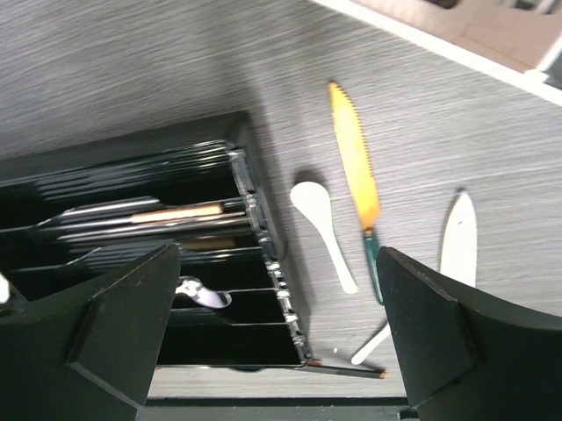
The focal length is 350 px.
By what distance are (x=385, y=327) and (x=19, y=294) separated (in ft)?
1.113

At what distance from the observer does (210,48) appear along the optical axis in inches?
8.23

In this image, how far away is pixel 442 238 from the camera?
0.265 metres

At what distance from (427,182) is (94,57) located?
23.8cm

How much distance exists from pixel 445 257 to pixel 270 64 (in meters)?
0.198

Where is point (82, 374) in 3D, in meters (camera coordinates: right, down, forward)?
(-0.046, 0.038, 0.079)

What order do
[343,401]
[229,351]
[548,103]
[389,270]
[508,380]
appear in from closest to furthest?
1. [508,380]
2. [389,270]
3. [548,103]
4. [229,351]
5. [343,401]

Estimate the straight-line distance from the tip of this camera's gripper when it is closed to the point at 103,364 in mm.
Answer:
78

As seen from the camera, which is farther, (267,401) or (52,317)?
(267,401)

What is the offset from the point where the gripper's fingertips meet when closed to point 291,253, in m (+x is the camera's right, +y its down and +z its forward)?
(0.010, 0.018, 0.144)

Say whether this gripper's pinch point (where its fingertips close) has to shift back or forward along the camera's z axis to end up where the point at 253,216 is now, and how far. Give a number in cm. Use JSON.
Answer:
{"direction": "forward", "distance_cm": 6.3}

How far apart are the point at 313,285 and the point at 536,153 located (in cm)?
19.5

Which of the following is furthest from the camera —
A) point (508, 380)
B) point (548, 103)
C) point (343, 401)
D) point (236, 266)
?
point (343, 401)

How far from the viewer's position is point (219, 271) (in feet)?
0.976

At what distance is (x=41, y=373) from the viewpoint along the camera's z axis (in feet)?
0.216

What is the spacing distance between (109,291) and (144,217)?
200 millimetres

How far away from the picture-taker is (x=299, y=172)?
0.816 feet

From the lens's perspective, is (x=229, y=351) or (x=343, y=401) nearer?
(x=229, y=351)

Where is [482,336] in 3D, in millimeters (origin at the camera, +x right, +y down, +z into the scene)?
(42, 27, 71)

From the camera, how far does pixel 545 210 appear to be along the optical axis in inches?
9.41

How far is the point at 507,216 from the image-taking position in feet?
0.806

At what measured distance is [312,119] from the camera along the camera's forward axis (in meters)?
0.226

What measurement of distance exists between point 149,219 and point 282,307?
0.128 metres

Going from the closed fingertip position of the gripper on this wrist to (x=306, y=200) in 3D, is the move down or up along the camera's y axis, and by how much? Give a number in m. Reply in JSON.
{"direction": "up", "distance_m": 0.025}

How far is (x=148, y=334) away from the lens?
0.117 m

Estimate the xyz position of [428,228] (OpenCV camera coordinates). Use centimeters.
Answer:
(11.2, 1.4, 26.1)

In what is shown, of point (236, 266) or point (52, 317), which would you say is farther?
point (236, 266)
